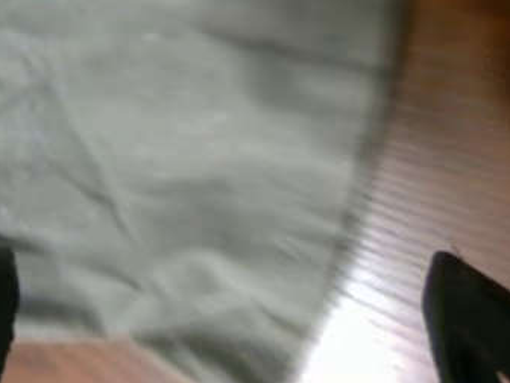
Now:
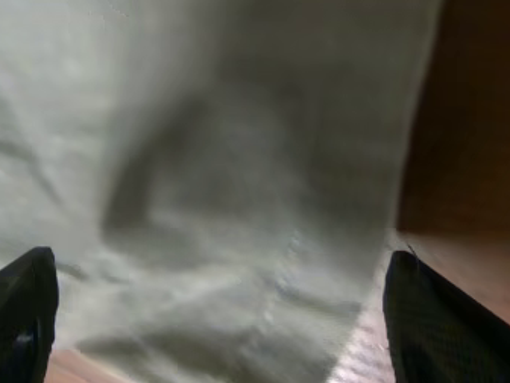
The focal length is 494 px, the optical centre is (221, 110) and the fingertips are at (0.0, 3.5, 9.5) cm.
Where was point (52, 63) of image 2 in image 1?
[130, 147]
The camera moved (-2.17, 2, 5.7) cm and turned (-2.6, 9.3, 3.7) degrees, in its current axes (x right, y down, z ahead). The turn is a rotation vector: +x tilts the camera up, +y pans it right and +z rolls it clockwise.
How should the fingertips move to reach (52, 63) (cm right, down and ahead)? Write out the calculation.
Match in image 1: (130, 147)
Lens distortion: small
Corrected for the turn = (130, 147) rotated by (2.6, -9.3, -3.7) degrees = (46, 134)
Disparity in y = 134 − 63 = 71 px
Pixels from centre = 134 − 110 = 24 px
Depth = (focal length × move down − pixels from centre × move ahead) / disparity = (494 × 2 − 24 × 5.7) / 71 = (988 − 136.8) / 71 = 851.2 / 71 = 12.0 cm
Right of the camera = (x − centre x) × depth / focal length = (52 − 221) × 12.0 / 494 = -4.1 cm
Down from the camera = (y − centre y) × depth / focal length = (63 − 110) × 12.0 / 494 = -1.1 cm
Offset = (right, down, depth) − fingertips = (-4.1, -1.1, 12.0) − (0.0, 3.5, 9.5) = (-4.1, -4.6, 2.5) cm
Between the fingers? no
